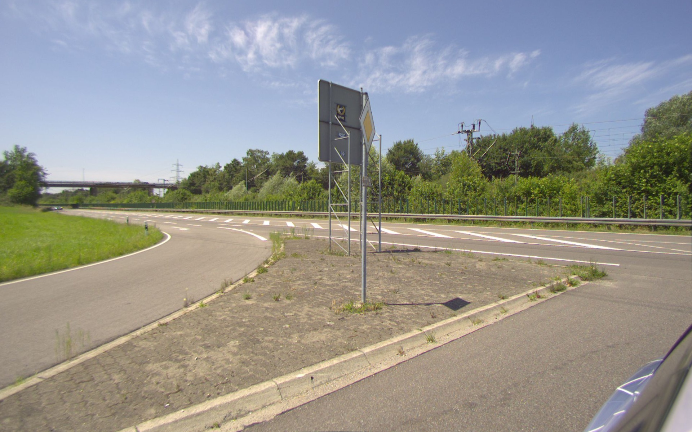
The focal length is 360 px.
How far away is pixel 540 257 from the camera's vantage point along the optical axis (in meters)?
10.1

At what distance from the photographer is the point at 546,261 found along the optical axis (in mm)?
9900

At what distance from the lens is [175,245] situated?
1546 centimetres

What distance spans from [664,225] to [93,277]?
82.3ft

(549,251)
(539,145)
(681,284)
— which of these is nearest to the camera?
(681,284)

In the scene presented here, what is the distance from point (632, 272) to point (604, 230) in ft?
41.6

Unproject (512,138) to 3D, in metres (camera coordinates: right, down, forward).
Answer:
(26.64, -11.03, 55.80)

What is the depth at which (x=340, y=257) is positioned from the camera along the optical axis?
1035 cm

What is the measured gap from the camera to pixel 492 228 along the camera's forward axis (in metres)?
22.2

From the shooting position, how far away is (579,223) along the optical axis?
76.3 ft

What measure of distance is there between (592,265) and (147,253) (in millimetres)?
13819

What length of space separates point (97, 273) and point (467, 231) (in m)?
17.5

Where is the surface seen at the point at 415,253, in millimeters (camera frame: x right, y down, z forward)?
(2330, 1261, 11342)

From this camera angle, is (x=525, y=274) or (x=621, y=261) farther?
(x=621, y=261)

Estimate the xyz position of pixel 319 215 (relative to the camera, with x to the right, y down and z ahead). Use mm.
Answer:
(-2304, 384, 38287)

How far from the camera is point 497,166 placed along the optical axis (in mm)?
55590

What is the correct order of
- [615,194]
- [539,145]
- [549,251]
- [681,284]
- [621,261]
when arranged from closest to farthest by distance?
[681,284] → [621,261] → [549,251] → [615,194] → [539,145]

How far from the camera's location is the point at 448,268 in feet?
27.4

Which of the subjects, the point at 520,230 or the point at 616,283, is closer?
the point at 616,283

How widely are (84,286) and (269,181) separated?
45967 millimetres

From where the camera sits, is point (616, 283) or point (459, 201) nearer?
point (616, 283)

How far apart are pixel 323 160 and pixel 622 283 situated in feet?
26.8

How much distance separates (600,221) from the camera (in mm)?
20423
